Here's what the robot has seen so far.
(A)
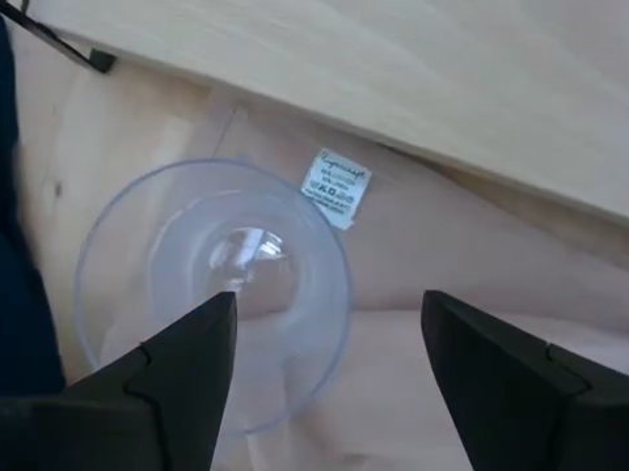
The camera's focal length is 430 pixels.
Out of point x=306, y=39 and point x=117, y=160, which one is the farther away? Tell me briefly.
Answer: Point x=117, y=160 is the farther one.
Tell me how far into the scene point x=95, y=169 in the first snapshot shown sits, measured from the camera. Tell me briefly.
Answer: I'd estimate 18.8 centimetres.
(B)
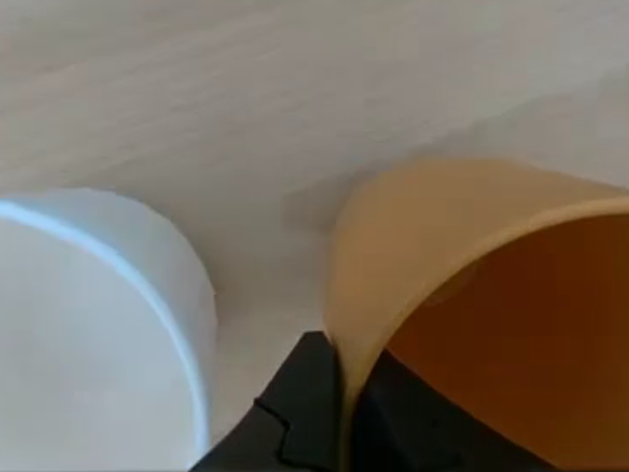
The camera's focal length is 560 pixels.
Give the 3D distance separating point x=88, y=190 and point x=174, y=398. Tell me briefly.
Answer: They're about 10.2 centimetres apart.
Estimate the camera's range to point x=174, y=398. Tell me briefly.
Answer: About 10.5 centimetres from the camera.
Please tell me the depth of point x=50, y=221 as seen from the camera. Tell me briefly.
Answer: Maybe 9.7 centimetres.
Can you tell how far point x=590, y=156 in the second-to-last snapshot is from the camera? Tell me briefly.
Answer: 14.3 centimetres from the camera.
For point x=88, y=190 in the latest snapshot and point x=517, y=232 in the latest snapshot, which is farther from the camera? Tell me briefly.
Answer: Point x=88, y=190 in the latest snapshot is the farther one.
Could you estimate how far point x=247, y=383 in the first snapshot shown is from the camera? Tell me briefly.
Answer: 17.1 centimetres.
